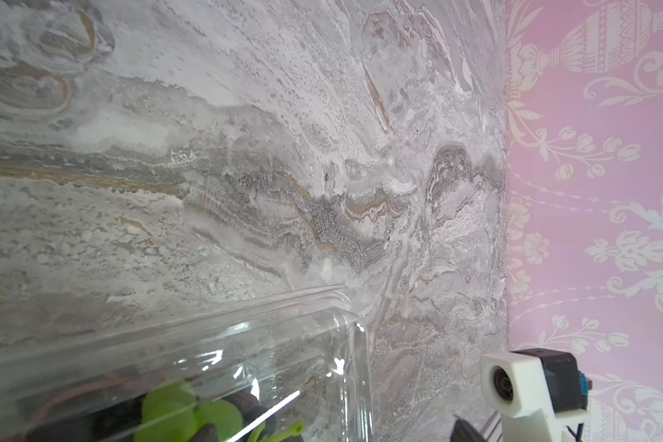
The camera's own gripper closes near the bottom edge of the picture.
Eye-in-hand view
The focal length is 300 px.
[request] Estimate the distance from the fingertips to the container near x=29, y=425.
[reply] 0.120 m
